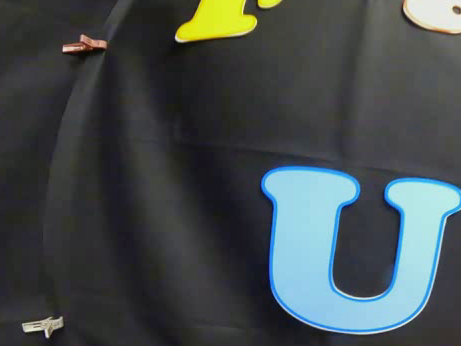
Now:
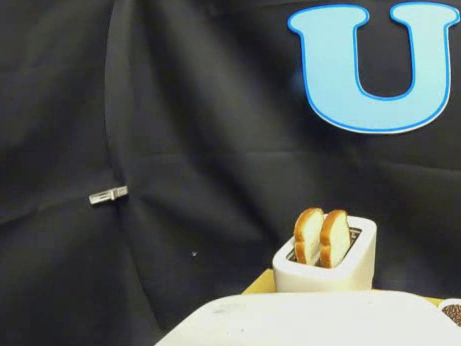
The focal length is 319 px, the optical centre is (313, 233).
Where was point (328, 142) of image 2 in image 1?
[287, 327]
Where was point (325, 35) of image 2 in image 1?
[303, 210]
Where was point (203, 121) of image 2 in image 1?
[149, 274]
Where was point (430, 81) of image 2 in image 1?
[411, 285]
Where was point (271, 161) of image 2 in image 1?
[220, 337]
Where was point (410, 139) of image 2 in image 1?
[376, 338]
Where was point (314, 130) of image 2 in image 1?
[273, 313]
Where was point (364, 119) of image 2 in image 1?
[330, 317]
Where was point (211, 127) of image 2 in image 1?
[157, 284]
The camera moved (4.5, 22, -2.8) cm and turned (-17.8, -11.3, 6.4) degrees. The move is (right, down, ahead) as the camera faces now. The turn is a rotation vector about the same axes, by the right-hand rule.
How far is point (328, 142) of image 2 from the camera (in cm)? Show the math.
Same point in image 1: (287, 327)
Lens distortion: too large to triangulate
Depth by eye ≈ 59.3 cm
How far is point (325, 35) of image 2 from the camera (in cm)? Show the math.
Same point in image 1: (303, 210)
Lens distortion: too large to triangulate
Depth by eye ≈ 49.5 cm
